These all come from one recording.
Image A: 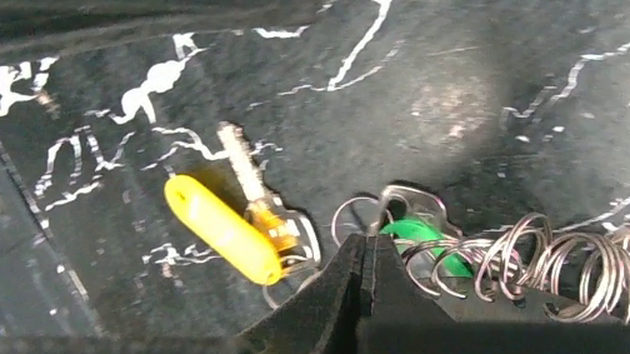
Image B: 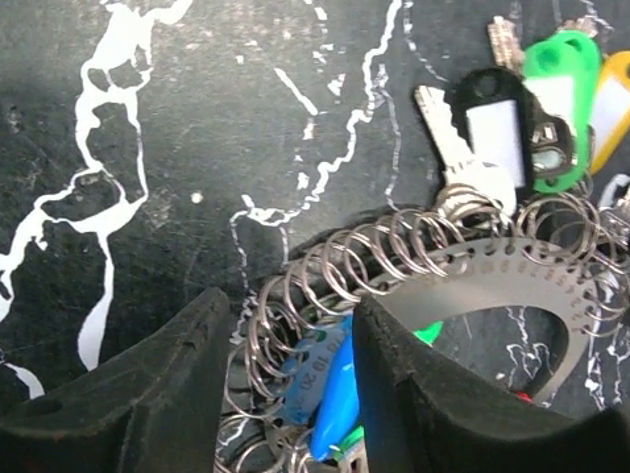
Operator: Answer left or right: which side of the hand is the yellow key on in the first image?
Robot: left
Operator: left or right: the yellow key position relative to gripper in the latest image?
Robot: right
